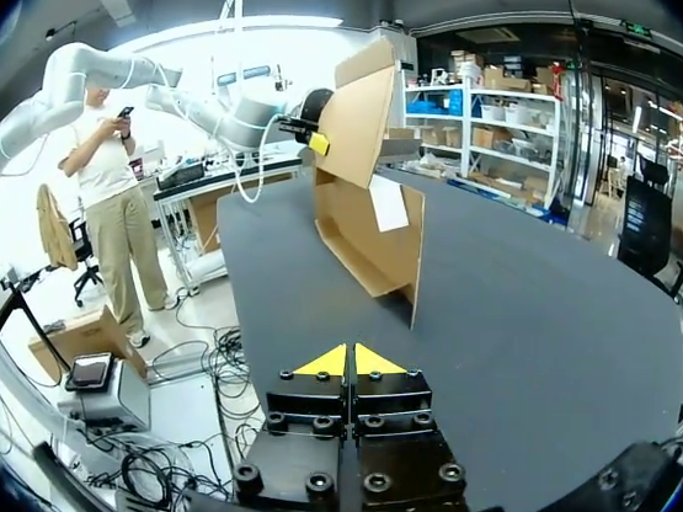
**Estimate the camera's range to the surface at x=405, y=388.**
0.079m

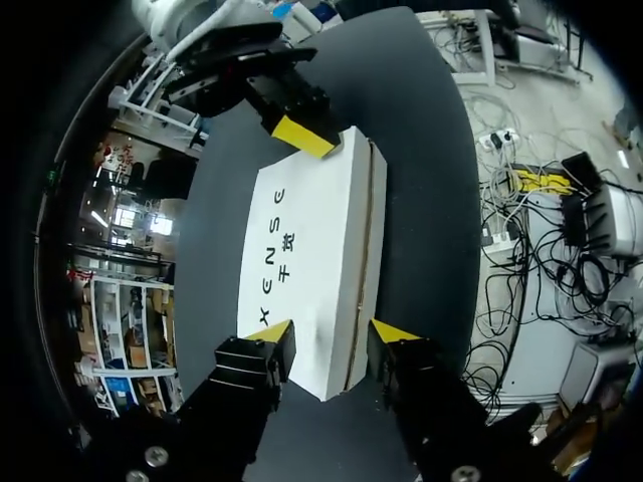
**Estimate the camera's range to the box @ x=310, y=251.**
0.149m

